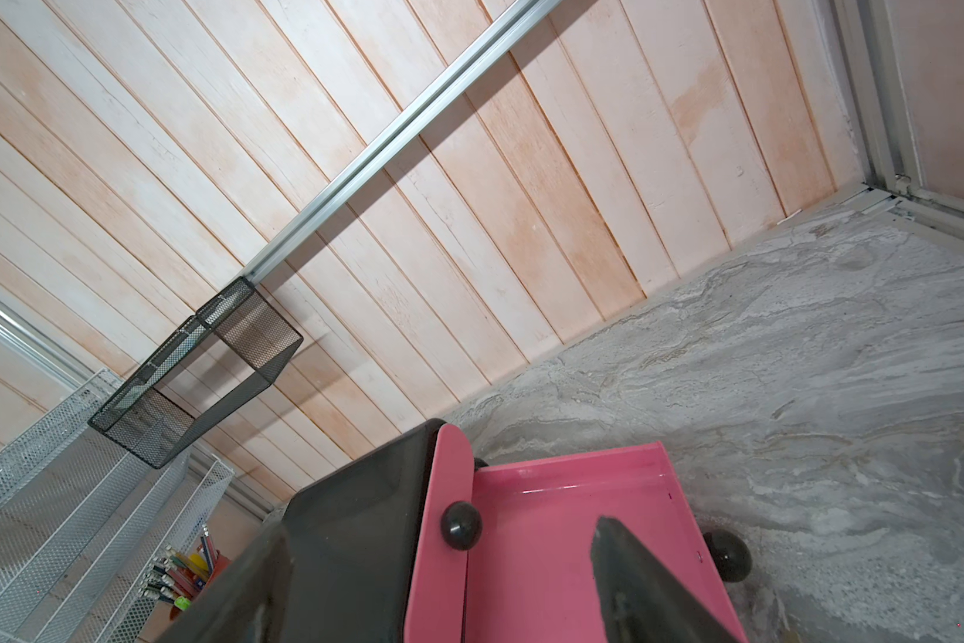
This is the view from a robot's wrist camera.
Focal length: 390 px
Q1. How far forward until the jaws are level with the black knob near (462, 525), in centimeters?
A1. Still 12.9 cm.

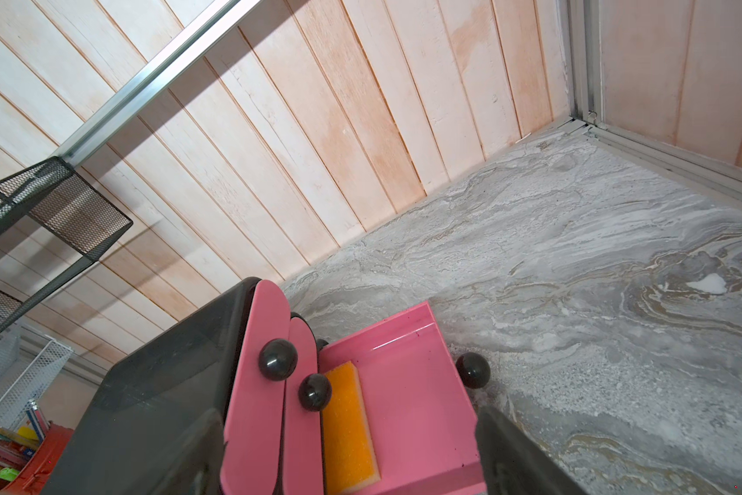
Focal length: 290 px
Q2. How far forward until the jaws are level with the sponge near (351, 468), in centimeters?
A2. Still 10.3 cm.

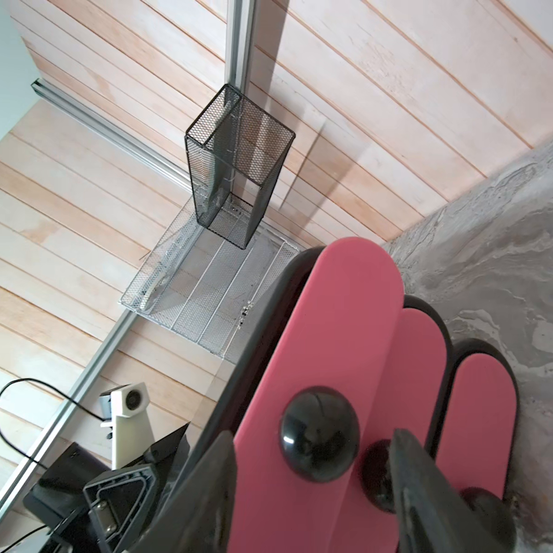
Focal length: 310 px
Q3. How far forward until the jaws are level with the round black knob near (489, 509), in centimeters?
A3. Still 3.1 cm.

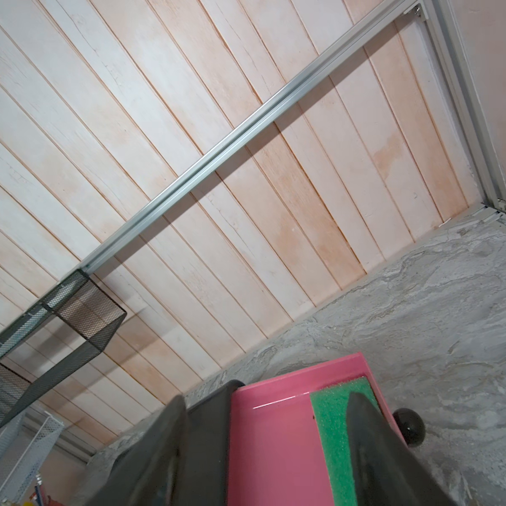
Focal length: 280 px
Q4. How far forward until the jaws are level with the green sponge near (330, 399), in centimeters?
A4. Still 15.4 cm.

